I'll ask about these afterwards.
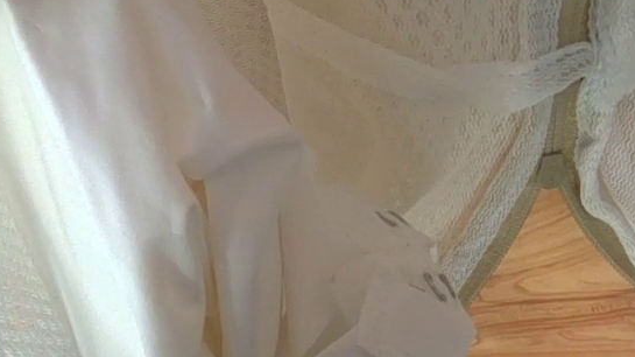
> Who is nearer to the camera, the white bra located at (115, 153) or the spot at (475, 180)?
the white bra located at (115, 153)
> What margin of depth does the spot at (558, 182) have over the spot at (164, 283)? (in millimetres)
about 127 millimetres
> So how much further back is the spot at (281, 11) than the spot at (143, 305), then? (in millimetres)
about 76 millimetres
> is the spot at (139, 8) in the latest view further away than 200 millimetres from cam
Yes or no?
no
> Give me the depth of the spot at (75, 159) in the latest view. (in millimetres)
about 99 millimetres
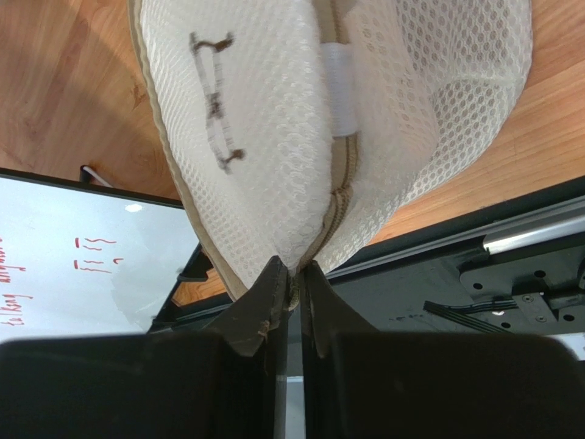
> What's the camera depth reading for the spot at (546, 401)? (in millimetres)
about 30 millimetres
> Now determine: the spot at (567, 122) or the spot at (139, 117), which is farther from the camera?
the spot at (139, 117)
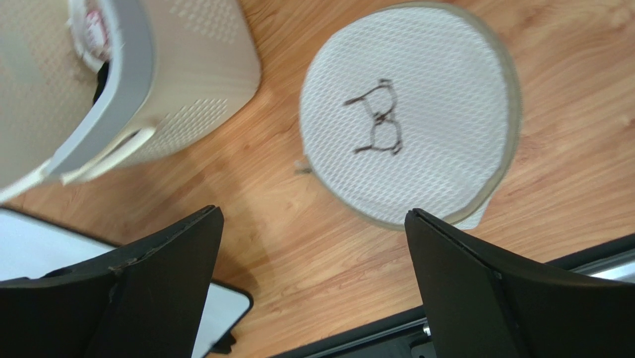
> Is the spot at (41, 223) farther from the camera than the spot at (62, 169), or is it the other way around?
the spot at (41, 223)
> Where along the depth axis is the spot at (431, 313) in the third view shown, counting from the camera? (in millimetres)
about 118 millimetres
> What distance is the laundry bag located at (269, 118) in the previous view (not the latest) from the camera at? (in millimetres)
about 130 millimetres
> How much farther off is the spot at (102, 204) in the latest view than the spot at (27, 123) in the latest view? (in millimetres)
about 177 millimetres
